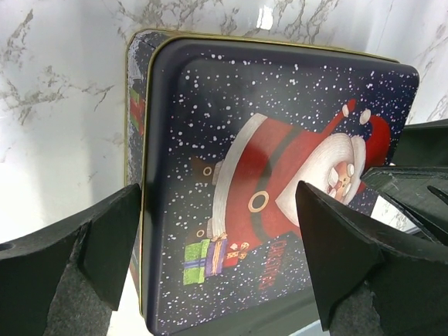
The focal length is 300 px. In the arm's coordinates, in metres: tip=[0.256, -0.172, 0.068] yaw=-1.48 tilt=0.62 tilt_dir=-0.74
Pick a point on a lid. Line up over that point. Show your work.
Lid: at (278, 174)
Going straight down, the gripper lands at: (217, 189)
Gap right in the image ≈ 0.034 m
Gap up in the image ≈ 0.002 m
Image right, in the arm's axes = (cos(yaw), sin(yaw)) = (cos(-1.48), sin(-1.48)) = (0.091, -0.996)
Image up, in the arm's axes = (-sin(yaw), cos(yaw)) = (0.996, 0.091)
Move = gap right × image right + gap up × image up = 0.034 × (0.091, -0.996) + 0.002 × (0.996, 0.091) = (0.005, -0.034) m
New position = tip + move = (0.256, -0.172) + (0.005, -0.034) = (0.261, -0.206) m
Length of the move = √(0.005² + (-0.034)²) = 0.034 m
Lined up already (within 0.02 m)? 0.034 ≥ 0.02, so no
